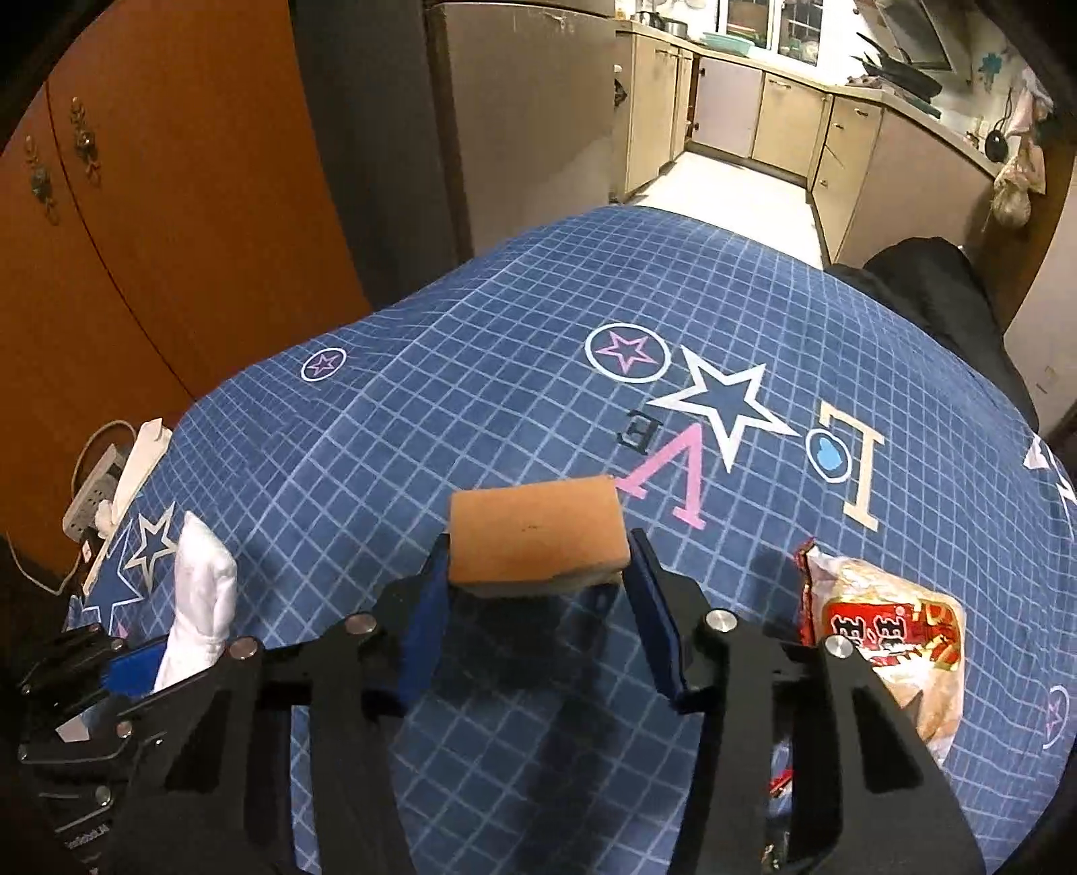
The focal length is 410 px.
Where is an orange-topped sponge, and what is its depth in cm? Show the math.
Location: (534, 531)
Opposite edges: (449, 546), (625, 529)
Apparent size = √((625 − 449)² + (546 − 529)²) = 177 px
Real size ≈ 4.2 cm
Distance from the camera = focal length × real size ÷ apparent size = 410 × 4.2 ÷ 177 = 9.7 cm
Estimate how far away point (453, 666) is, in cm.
10.5
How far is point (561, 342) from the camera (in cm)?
18.0
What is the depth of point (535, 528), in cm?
9.8
